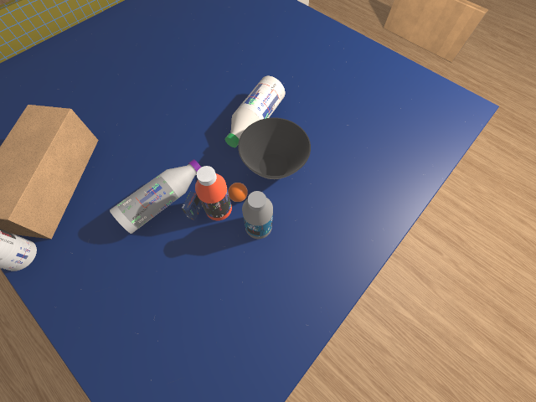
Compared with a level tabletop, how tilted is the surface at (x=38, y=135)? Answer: 0 deg
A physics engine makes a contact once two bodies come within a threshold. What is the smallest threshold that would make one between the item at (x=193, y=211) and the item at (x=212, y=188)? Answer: 0.006 m
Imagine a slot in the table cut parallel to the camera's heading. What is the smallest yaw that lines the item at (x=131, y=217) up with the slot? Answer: 45 deg
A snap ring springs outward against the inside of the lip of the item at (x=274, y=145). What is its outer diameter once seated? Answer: 0.139 m
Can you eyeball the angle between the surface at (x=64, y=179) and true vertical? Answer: 0 deg
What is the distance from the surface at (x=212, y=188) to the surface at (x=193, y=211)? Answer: 0.097 m
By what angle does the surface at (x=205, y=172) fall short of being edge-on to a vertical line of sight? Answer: 90 deg
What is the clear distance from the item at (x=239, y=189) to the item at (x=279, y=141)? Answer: 0.033 m
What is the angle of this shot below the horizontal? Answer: 64 deg
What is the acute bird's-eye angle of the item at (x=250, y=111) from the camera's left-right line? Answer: 60 deg
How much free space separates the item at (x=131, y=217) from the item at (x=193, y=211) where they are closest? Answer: 0.022 m
